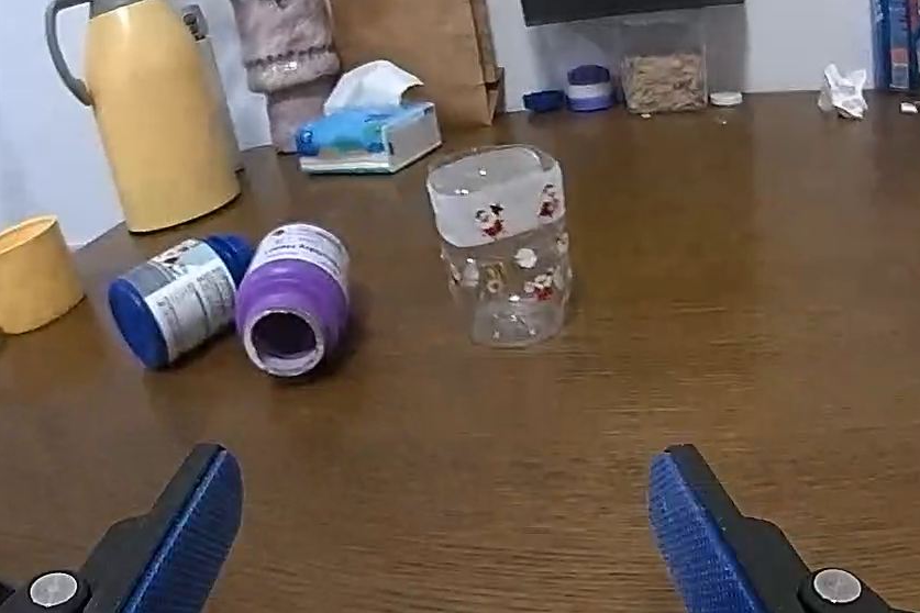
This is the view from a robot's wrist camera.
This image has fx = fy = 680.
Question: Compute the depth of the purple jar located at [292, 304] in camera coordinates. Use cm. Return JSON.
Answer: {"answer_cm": 33.4}

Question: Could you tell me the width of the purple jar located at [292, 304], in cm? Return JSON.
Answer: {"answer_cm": 6.0}

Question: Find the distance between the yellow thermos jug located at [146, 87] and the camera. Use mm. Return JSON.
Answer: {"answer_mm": 635}

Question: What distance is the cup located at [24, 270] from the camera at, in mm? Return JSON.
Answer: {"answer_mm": 492}

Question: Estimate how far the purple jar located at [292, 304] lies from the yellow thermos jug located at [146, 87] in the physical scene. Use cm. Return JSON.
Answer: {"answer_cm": 43.2}

